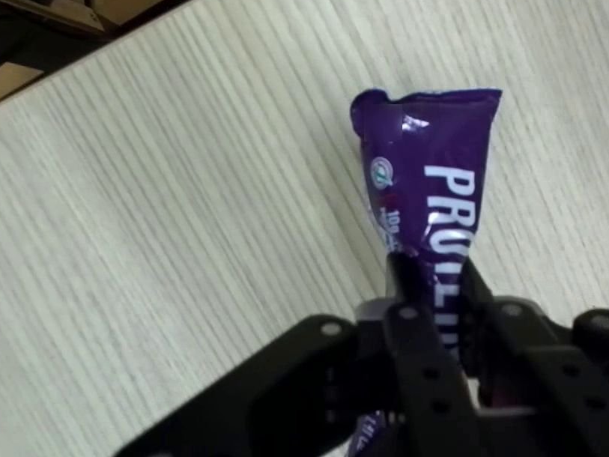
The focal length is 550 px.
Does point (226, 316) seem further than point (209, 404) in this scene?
Yes

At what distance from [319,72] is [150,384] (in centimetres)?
14.1

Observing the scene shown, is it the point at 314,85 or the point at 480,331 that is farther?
the point at 314,85

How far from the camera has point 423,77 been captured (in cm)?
20.2

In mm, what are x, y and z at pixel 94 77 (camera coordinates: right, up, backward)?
(-78, 56, -206)

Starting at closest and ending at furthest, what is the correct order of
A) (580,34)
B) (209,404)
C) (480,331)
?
(209,404) < (480,331) < (580,34)

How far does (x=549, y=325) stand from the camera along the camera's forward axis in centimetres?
12.1

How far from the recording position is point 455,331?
149mm

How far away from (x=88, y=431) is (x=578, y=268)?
209mm

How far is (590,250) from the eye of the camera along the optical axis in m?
0.21

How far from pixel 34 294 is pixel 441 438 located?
0.19 metres

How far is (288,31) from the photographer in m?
0.20

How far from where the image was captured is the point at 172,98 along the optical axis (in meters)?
0.21

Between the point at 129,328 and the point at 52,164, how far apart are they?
0.07 meters

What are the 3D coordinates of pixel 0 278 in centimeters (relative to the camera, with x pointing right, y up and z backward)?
(-11.9, -2.0, -21.9)

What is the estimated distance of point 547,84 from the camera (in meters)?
0.20

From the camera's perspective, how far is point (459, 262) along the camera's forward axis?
148 millimetres

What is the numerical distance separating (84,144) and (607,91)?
0.20m

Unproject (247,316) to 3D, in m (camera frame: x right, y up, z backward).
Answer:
(-0.023, -0.035, -0.219)

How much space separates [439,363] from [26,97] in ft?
0.60

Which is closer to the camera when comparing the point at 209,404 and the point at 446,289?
the point at 209,404

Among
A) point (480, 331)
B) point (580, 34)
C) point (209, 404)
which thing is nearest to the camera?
point (209, 404)

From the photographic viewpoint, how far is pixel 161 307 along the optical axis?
0.22 m
